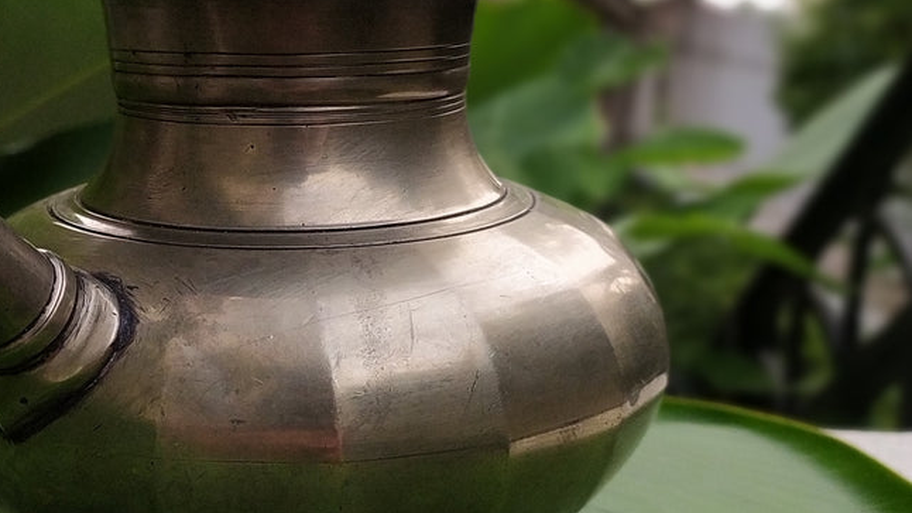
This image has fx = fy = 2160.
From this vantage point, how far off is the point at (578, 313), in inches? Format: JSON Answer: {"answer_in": 16.6}
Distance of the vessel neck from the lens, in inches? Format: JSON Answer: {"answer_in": 16.6}
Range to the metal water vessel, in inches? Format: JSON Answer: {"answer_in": 15.7}
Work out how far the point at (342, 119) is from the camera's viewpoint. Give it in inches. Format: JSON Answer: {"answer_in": 16.7}
